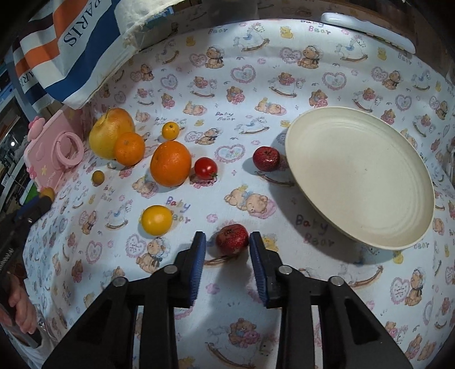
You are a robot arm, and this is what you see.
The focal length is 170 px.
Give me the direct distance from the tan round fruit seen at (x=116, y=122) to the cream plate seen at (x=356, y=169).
32.6 cm
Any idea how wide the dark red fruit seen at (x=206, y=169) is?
2.4 cm
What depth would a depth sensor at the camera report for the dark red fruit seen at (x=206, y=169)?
17.4 cm
